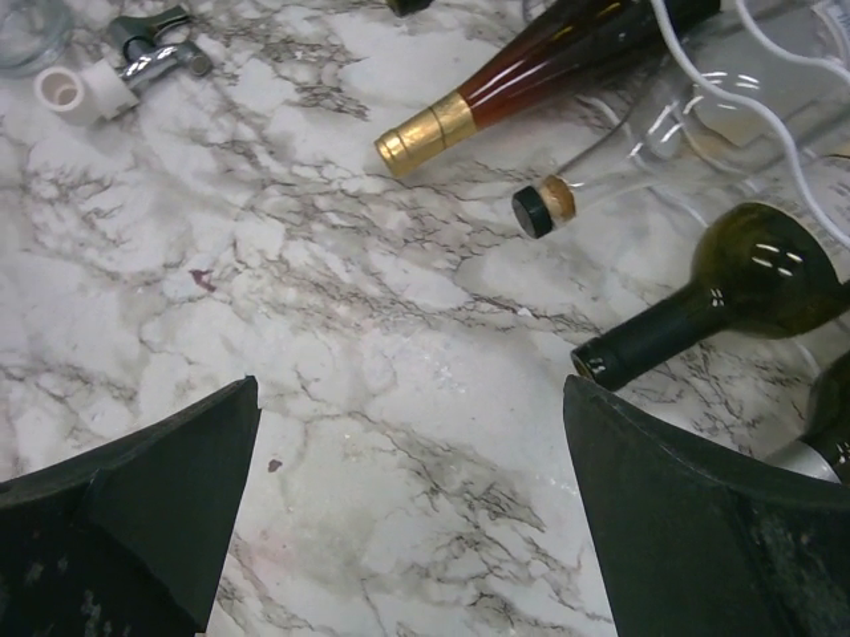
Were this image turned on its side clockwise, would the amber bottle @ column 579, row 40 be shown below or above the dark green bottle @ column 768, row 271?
above
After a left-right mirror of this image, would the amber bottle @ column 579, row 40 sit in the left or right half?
left
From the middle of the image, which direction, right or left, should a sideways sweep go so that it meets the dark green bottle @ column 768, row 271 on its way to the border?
right
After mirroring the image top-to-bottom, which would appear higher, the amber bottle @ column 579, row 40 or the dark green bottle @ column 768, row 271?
the dark green bottle
